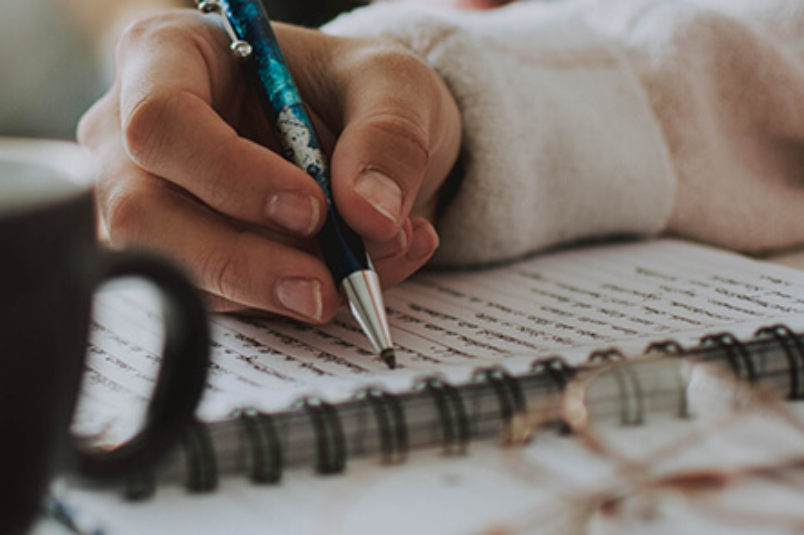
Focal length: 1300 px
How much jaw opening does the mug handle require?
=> 2.5cm
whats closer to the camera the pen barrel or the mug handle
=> The mug handle
